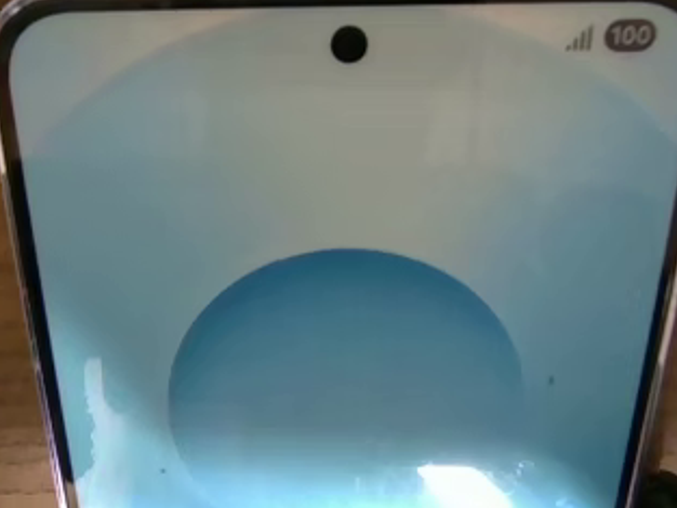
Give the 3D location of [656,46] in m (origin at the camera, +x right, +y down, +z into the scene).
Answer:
(0.030, -0.019, 0.068)

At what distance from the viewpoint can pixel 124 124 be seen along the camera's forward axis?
0.067m

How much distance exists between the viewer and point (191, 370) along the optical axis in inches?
3.03

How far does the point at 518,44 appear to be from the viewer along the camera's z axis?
67 mm

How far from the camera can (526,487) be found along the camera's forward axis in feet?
0.280

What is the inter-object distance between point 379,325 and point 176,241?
2.3cm

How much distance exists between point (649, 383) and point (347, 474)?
0.118 ft

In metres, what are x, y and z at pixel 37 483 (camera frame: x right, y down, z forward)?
(-0.041, 0.031, 0.091)

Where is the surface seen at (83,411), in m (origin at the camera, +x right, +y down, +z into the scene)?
(-0.030, 0.018, 0.079)

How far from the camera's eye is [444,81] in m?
0.068

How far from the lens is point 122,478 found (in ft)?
0.270

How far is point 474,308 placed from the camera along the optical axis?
7.6cm

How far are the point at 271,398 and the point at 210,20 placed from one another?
0.134 feet

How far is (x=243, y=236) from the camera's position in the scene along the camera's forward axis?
2.82 inches

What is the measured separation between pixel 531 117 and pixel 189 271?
0.123 feet

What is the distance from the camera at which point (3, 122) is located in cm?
6.7

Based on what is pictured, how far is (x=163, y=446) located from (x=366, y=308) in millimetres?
29

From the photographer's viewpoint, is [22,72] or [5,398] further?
[5,398]

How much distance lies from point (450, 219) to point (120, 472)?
0.049m

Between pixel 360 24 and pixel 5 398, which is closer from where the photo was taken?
pixel 360 24
